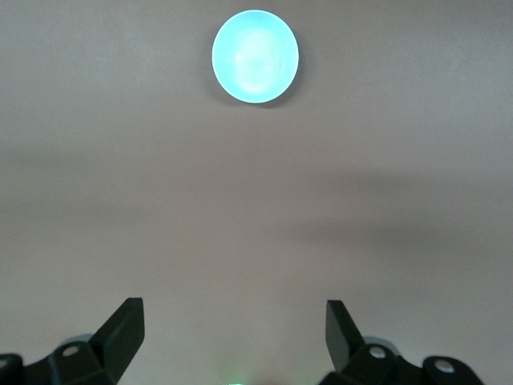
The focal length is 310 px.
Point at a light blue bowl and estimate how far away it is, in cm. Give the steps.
Pixel: (255, 54)
Edge pixels: (212, 56), (298, 56)
Size in the image = 298 − 212 = 86 px
Physical size ≈ 12.2 cm
Depth = focal length × physical size / size in the image = 310 × 12.2 / 86 = 44.0 cm
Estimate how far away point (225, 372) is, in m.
0.62
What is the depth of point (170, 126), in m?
0.49
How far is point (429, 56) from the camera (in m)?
0.46
